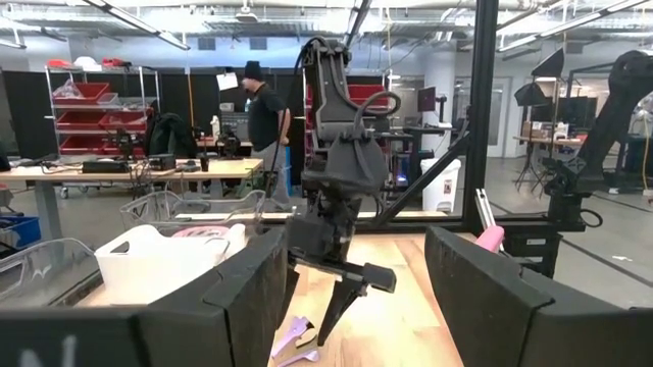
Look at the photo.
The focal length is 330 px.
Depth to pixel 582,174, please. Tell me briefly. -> Around 0.73 meters.
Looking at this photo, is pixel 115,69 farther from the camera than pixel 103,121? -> Yep.
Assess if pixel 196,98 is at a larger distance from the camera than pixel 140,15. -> Nope.
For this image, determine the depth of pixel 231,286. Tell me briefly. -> 0.07 meters.
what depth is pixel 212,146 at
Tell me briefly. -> About 3.51 meters.
